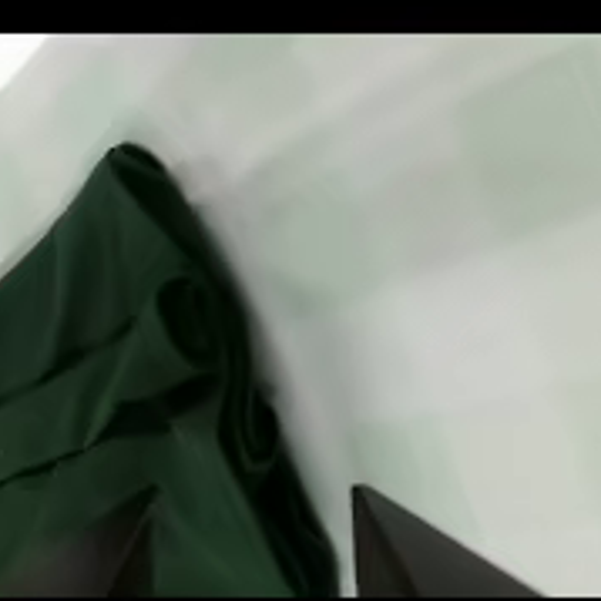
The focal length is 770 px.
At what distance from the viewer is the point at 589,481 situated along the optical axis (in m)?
0.220

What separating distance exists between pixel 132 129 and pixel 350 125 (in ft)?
0.323

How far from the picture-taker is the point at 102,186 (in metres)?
0.294

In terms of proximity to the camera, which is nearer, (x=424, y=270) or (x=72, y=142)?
(x=424, y=270)

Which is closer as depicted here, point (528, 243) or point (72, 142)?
point (528, 243)

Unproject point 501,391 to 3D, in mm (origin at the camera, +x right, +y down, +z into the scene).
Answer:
(60, 27, 232)

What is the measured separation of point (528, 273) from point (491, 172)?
0.098 feet

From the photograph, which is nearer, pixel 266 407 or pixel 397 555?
pixel 397 555

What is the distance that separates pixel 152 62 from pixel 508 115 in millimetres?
135

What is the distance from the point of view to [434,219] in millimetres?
234

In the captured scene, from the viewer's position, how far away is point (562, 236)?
0.700 ft

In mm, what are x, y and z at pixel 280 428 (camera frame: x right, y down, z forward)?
(-8, 48, 289)

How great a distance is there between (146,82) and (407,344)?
139 mm

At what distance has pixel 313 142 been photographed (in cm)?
25.4

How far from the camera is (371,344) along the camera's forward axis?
0.257 meters

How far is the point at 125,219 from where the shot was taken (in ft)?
0.953

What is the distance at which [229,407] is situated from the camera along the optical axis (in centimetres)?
27.7

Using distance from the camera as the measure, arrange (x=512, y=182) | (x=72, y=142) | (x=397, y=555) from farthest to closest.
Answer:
(x=72, y=142) > (x=512, y=182) > (x=397, y=555)

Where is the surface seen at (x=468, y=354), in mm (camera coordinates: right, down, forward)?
(51, 16, 236)

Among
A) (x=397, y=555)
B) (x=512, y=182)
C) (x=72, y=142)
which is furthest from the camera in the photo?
(x=72, y=142)

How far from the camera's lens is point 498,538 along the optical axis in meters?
0.241

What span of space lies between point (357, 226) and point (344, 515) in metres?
0.106

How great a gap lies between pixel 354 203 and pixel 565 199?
66mm
